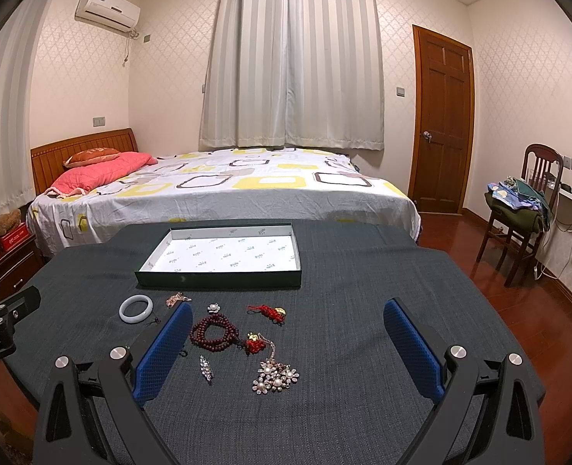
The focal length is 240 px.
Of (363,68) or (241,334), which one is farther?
(363,68)

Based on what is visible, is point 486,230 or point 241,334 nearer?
point 241,334

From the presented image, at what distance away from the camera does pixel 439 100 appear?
1.735m

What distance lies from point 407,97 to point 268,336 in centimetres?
238.1

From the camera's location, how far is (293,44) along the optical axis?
157.6cm

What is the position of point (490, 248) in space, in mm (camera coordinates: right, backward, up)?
(1823, -1517, -135)

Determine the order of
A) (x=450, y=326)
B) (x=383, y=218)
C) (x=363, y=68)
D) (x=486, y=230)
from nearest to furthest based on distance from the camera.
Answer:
(x=450, y=326)
(x=383, y=218)
(x=486, y=230)
(x=363, y=68)

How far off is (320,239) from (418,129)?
80.24 inches

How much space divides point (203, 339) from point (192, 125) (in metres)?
2.205

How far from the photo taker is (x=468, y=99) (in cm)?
168.1

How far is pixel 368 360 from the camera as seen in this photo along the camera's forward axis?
267mm

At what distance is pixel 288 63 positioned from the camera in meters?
1.678

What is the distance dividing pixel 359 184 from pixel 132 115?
7.941 ft

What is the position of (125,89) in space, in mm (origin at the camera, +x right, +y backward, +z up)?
(-1694, -1718, 1515)

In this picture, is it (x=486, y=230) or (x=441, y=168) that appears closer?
(x=486, y=230)

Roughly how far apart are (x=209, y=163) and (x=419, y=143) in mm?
1924

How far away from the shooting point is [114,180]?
1.208 meters

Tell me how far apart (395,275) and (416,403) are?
0.905ft

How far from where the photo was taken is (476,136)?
5.944 feet

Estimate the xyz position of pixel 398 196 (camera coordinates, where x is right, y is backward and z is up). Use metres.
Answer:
(0.382, -0.733, 0.122)

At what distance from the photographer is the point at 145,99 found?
6.042 feet

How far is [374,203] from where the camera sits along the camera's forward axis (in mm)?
737

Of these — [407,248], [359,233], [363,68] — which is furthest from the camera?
[363,68]
